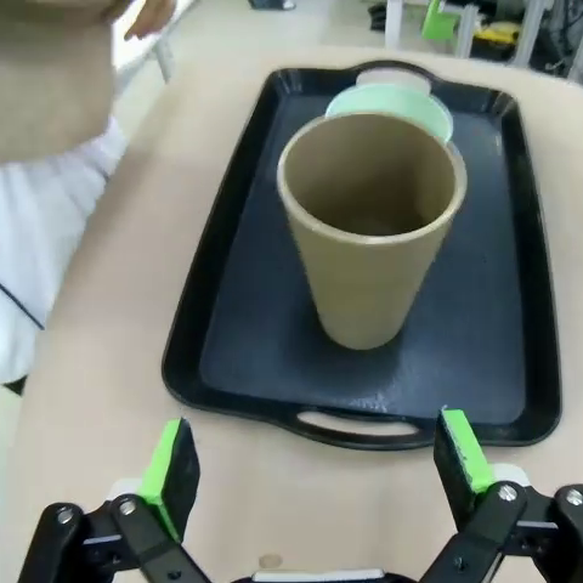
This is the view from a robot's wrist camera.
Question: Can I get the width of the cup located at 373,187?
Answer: ~0.085 m

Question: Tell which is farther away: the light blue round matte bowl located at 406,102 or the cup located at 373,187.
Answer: the light blue round matte bowl

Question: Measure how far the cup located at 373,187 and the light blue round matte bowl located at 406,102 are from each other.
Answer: ~0.181 m

